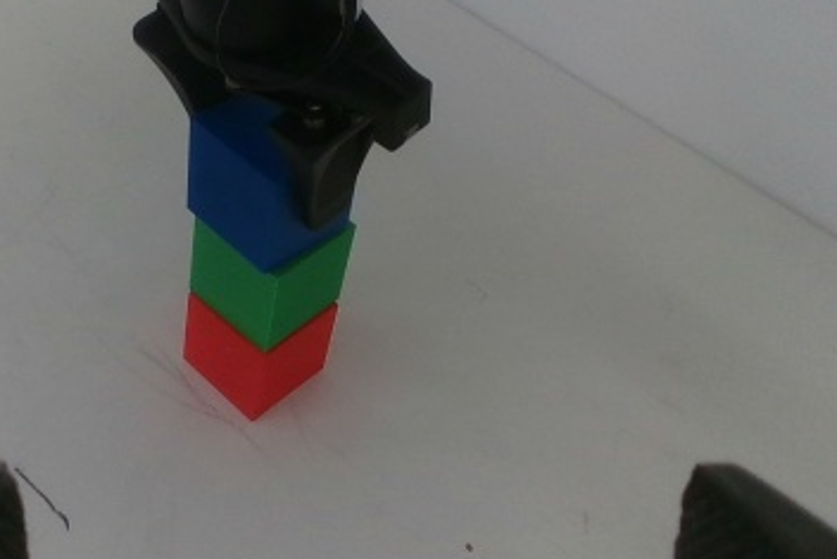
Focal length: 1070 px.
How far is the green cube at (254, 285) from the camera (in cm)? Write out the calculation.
True span ≈ 6.7 cm
Edges: (191, 284), (340, 288)
Span in the image = √((340 - 191)² + (288 - 284)²) = 149 px
Distance from the camera = focal length · true span / span in the image = 1070 · 6.7 / 149 = 48.1 cm
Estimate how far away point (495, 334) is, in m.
0.57
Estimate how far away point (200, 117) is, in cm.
41.6
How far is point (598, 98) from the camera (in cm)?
72.1
